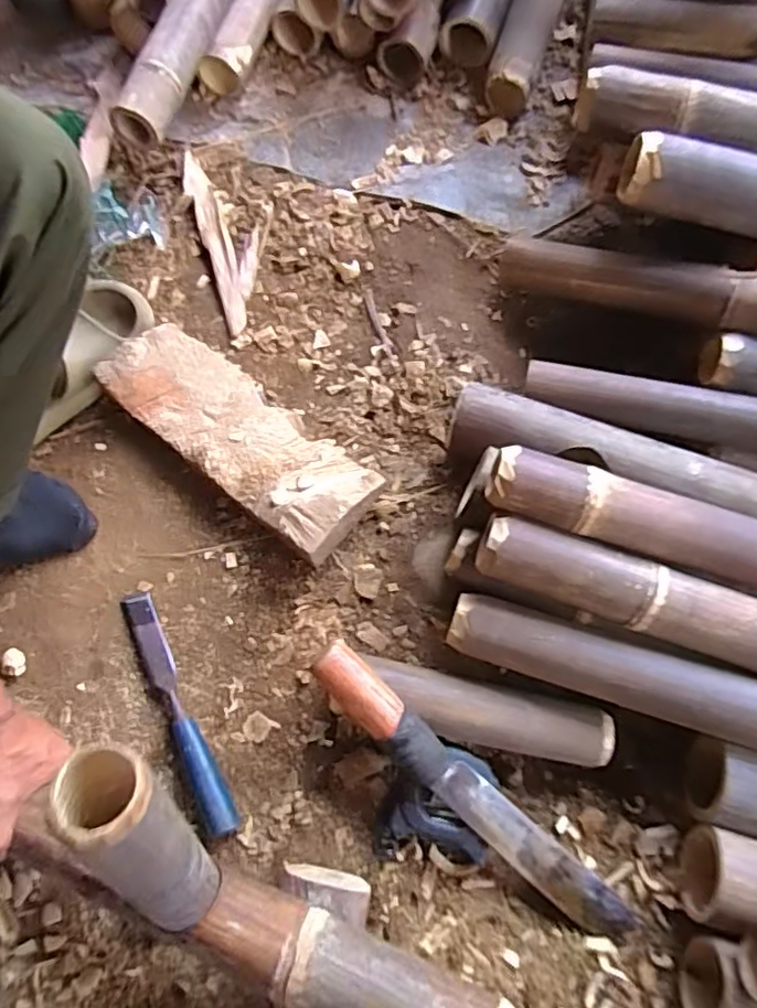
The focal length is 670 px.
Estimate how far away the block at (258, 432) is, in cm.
66.2
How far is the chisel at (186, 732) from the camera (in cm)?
59.2
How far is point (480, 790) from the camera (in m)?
0.536
